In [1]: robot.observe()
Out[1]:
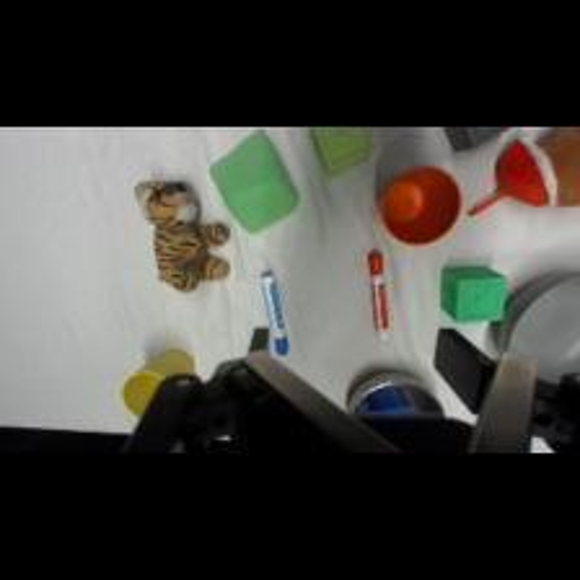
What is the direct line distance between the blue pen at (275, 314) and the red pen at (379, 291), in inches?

Around 5.7 inches.

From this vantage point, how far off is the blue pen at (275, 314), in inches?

Around 17.2 inches.

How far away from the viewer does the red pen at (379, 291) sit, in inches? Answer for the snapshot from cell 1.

Around 16.5 inches.

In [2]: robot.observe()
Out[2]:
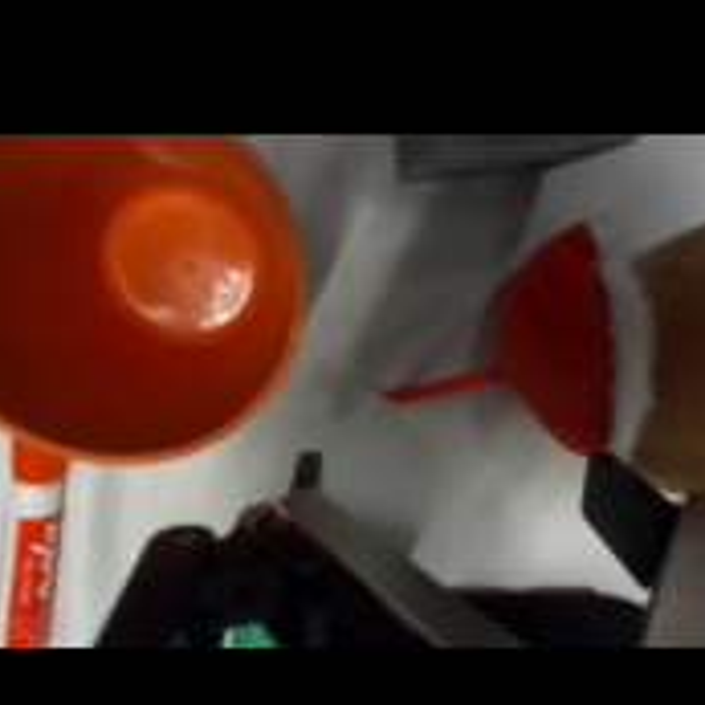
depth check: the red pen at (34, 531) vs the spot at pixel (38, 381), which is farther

The red pen at (34, 531).

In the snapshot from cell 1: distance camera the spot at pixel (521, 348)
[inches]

Around 17.4 inches.

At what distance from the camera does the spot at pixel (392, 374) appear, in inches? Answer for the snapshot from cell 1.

Around 18.2 inches.

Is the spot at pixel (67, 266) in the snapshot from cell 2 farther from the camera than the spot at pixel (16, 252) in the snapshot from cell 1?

Nope.

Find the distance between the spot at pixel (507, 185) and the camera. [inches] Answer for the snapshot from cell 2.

Around 7.2 inches.

